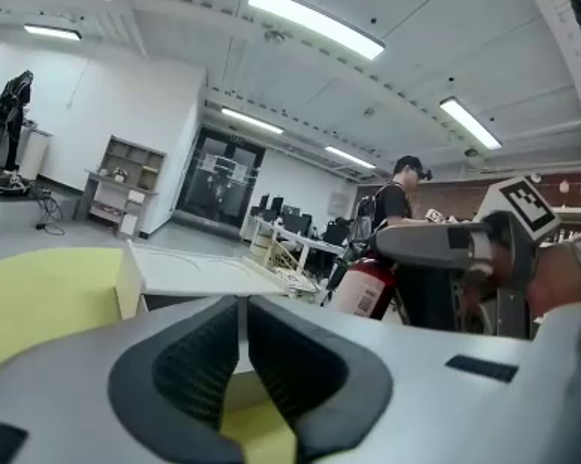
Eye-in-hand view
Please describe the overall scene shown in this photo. The photo shows a spacious indoor workspace with white walls, a brick wall and long ceiling lights. A person in dark clothing and a cap stands on the right, while desks and a shelving unit are visible in the background. A dark gripper is in the foreground, above a grey surface with an open white box nearby.
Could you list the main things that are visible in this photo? Visible are a dark gripper, an open white box, a round yellow surface, a person wearing a cap, desks, a shelving unit, a dark-framed door and ceiling lights.
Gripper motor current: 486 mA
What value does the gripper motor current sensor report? 486 mA.
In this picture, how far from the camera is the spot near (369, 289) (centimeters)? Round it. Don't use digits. nineteen centimetres
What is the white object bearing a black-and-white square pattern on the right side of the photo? A block with a fiducial marker.
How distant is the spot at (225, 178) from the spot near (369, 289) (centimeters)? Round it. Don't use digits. four hundred fifty-four centimetres
